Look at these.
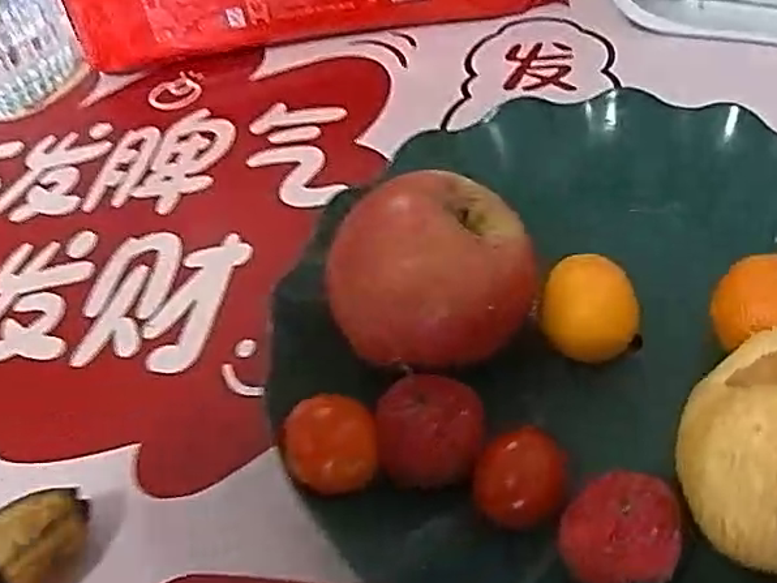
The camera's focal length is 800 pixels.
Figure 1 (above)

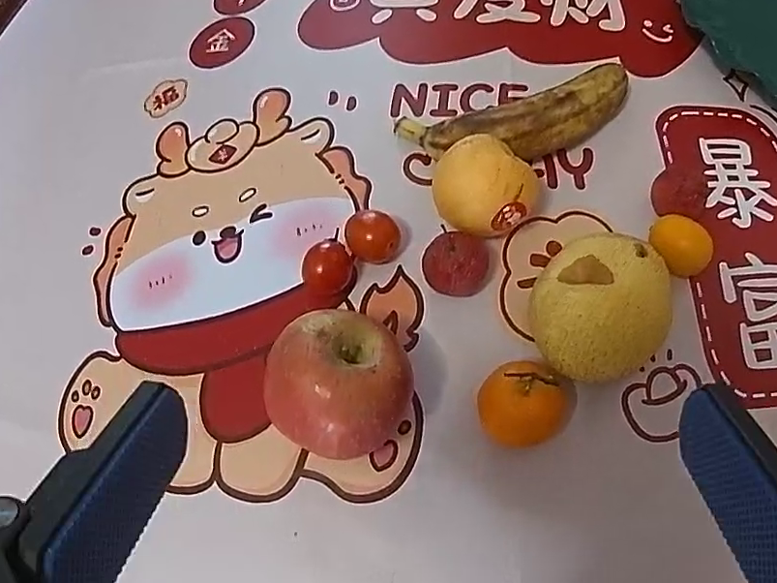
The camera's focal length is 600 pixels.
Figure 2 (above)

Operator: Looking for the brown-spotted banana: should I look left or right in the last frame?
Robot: right
